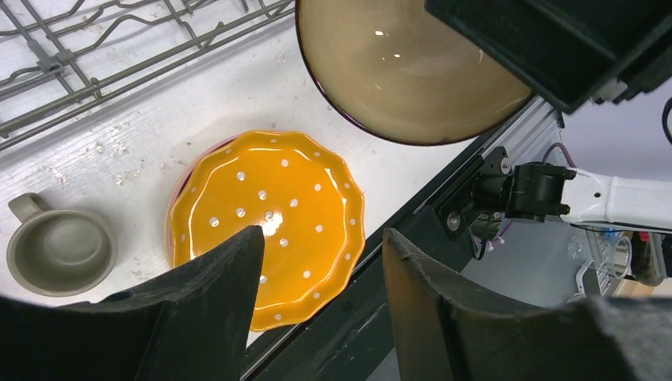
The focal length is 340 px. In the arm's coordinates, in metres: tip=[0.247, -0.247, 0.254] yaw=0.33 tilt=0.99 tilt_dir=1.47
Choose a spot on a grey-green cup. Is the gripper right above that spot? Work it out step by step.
Grey-green cup: at (62, 250)
Going straight down, the gripper lands at: (215, 206)
Offset right in the picture ≈ -0.118 m
Offset up in the picture ≈ -0.037 m
Picture right, in the arm's axes = (cos(yaw), sin(yaw)) = (cos(0.33), sin(0.33)) = (0.946, 0.324)
Picture up, in the arm's axes = (-sin(yaw), cos(yaw)) = (-0.324, 0.946)
Move = offset right × picture right + offset up × picture up = -0.118 × (0.946, 0.324) + (-0.037) × (-0.324, 0.946) = (-0.100, -0.073) m
Target = tip + move = (0.247, -0.247) + (-0.100, -0.073) = (0.147, -0.320) m
Length of the move = √((-0.100)² + (-0.073)²) = 0.124 m
Lined up (within 0.02 m)? 0.124 ≥ 0.02, so no
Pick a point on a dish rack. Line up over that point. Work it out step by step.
Dish rack: at (82, 91)
Going straight down, the gripper lands at: (215, 206)
Offset right in the picture ≈ -0.103 m
Offset up in the picture ≈ 0.100 m
Picture right, in the arm's axes = (cos(yaw), sin(yaw)) = (cos(0.33), sin(0.33)) = (0.946, 0.324)
Picture up, in the arm's axes = (-sin(yaw), cos(yaw)) = (-0.324, 0.946)
Move = offset right × picture right + offset up × picture up = -0.103 × (0.946, 0.324) + 0.100 × (-0.324, 0.946) = (-0.130, 0.061) m
Target = tip + move = (0.247, -0.247) + (-0.130, 0.061) = (0.117, -0.186) m
Length of the move = √((-0.130)² + 0.061²) = 0.144 m
Already lined up (within 0.02 m)? 0.144 ≥ 0.02, so no
